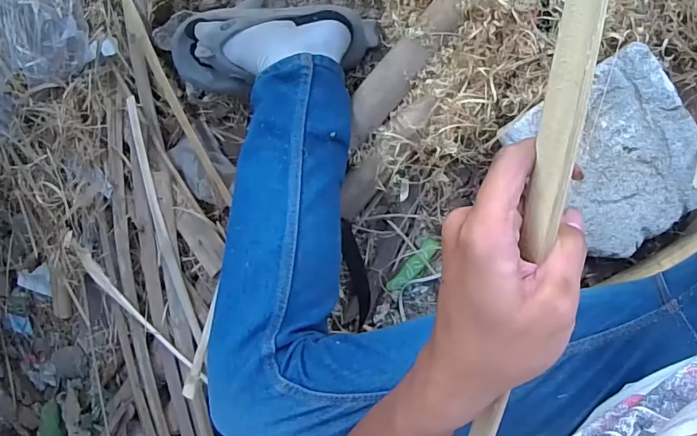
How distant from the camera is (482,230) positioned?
0.214 metres

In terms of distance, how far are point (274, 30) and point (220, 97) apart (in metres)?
0.201

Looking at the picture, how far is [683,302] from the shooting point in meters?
0.322

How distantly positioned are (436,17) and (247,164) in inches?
10.64

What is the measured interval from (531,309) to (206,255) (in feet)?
1.781

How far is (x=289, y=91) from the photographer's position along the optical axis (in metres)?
0.529

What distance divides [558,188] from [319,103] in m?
0.360

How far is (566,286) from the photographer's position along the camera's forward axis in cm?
20.5

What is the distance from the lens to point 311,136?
1.700 feet

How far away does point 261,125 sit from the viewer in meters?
0.522

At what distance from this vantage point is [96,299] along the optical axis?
0.819 meters

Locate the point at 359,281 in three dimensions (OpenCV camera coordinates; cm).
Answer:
(1.3, 8.6, 66.2)

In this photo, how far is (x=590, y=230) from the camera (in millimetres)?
469

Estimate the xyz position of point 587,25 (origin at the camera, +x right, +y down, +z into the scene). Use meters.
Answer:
(0.103, -0.083, 0.183)

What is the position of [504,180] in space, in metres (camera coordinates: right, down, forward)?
(0.072, -0.017, 0.219)

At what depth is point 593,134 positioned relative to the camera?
1.487ft
